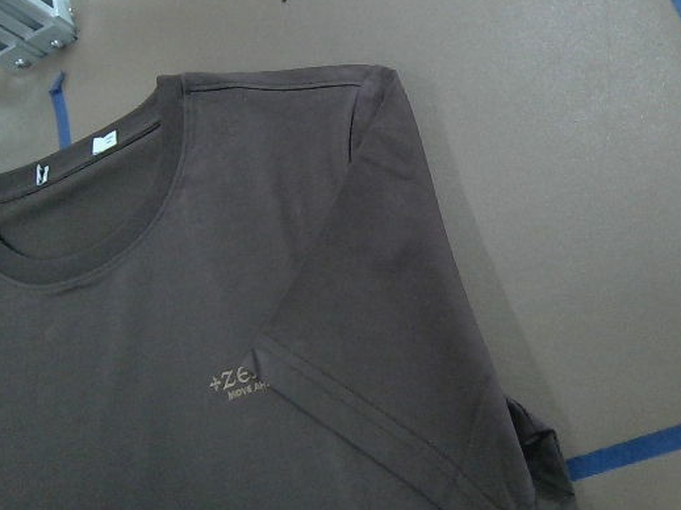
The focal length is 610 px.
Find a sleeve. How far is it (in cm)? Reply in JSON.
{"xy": [371, 345], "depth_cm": 32.9}
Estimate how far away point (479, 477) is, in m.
0.290
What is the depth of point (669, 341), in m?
0.288
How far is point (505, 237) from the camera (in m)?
0.323
